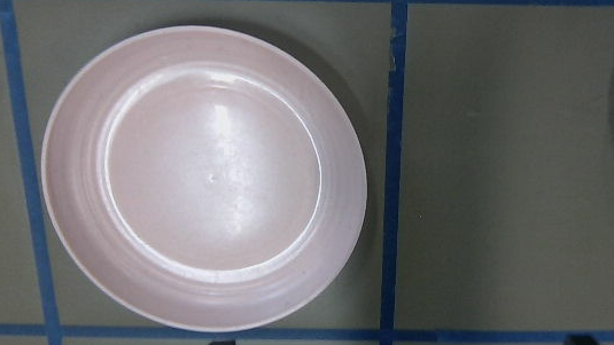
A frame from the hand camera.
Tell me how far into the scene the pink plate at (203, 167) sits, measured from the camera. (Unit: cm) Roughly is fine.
36 centimeters.
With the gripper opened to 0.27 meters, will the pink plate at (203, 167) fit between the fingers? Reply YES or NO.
YES.
